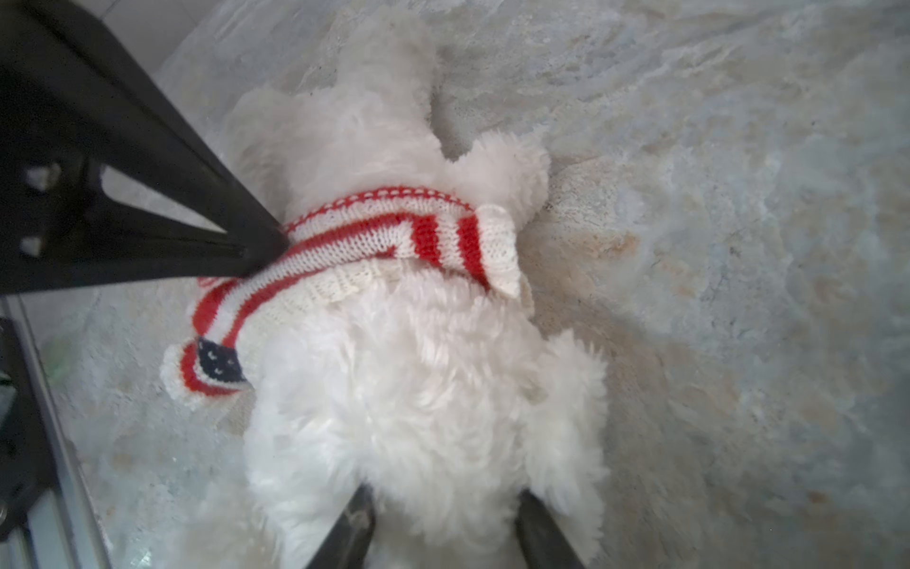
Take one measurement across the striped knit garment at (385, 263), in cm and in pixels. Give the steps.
Physical size ≈ 12.8 cm
Opposite edges: (194, 328), (511, 221)
Apparent size = sqrt((511 - 194)^2 + (328 - 221)^2) = 335 px
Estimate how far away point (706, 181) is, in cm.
16.5
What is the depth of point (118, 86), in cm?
8.2
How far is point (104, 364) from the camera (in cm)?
25.6
